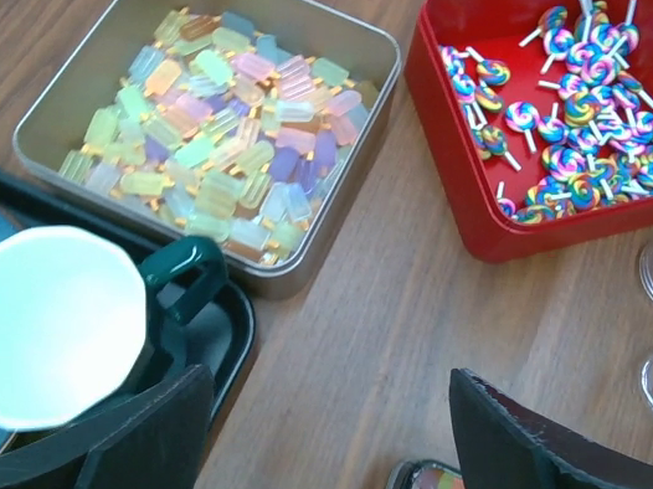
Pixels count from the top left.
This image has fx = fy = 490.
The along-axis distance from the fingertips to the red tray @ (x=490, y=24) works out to 327 mm.
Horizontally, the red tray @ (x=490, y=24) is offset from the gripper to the right.
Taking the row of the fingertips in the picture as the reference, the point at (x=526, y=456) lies below it.
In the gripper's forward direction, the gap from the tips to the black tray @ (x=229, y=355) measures 96 mm.
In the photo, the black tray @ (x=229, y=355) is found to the left of the gripper.
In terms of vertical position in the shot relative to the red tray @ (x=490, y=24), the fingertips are further down.
